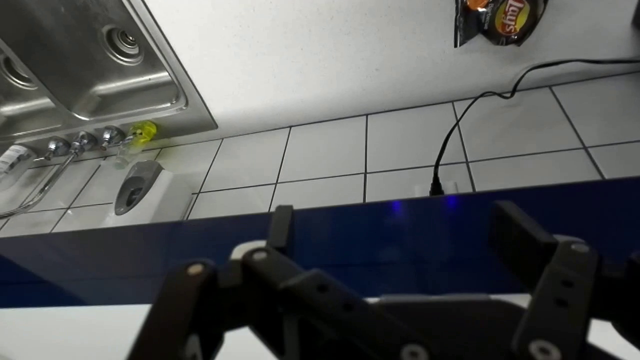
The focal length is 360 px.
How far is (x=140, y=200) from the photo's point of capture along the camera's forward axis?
0.764 meters

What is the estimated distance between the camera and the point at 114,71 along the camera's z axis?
3.404ft

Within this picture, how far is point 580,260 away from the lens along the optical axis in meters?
0.104

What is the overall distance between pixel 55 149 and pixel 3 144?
19.4 cm

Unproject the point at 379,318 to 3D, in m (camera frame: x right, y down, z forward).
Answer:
(0.012, 0.031, 0.080)

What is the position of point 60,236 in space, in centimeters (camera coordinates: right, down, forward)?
(-24.3, 5.6, 33.7)

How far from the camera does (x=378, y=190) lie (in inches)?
28.75

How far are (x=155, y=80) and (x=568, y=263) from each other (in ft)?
3.639

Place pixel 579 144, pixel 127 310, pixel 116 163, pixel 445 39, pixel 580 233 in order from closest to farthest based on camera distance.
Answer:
pixel 580 233, pixel 127 310, pixel 579 144, pixel 445 39, pixel 116 163

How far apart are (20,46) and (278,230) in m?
1.110

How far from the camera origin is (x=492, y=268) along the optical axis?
0.206 meters

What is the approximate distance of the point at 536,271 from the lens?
12.4 centimetres

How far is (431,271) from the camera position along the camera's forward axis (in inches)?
8.44

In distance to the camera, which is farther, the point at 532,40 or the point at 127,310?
the point at 532,40

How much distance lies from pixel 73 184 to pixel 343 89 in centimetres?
81.5

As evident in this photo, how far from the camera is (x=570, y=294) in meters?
0.085

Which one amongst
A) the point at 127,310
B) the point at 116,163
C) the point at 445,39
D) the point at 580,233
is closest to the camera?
the point at 580,233

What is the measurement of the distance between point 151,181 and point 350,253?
0.664m

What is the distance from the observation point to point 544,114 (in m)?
0.763

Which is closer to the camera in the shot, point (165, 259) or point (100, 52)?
point (165, 259)

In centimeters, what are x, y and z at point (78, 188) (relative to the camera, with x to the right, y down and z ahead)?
(-68.1, 3.6, 101.7)

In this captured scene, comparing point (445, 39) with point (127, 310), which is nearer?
point (127, 310)

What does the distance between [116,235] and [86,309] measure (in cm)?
6.7
